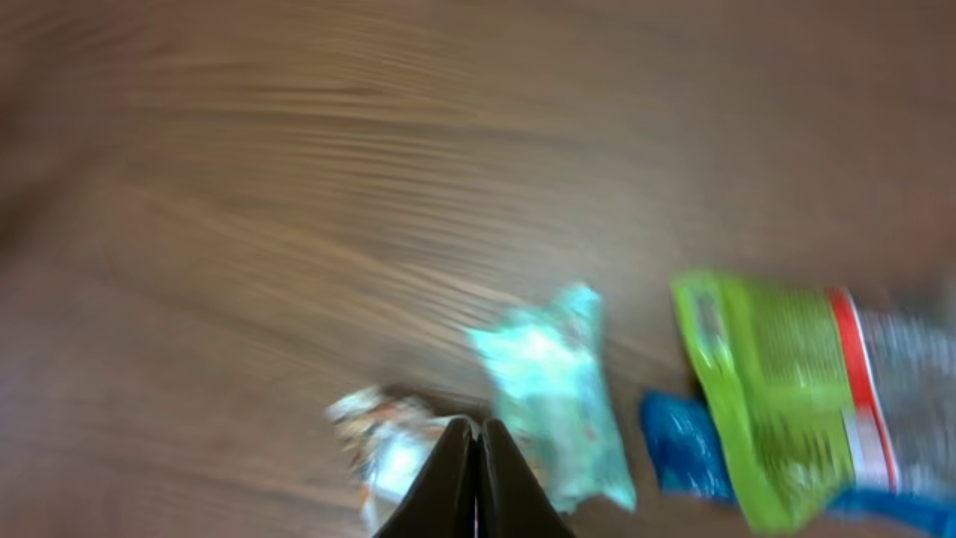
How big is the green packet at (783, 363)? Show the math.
True span ≈ 12.1 cm
Edge pixels: (756, 281), (829, 499)
Span in the image = √((829 - 756)² + (499 - 281)²) = 230 px
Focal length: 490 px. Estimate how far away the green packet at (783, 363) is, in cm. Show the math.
Depth = focal length × true span / span in the image = 490 × 12.1 / 230 = 25.8 cm
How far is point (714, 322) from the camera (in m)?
0.297
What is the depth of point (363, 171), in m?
0.366
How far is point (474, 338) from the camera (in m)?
0.311
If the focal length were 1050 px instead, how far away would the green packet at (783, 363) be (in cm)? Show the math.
Depth = focal length × true span / span in the image = 1050 × 12.1 / 230 = 55.2 cm
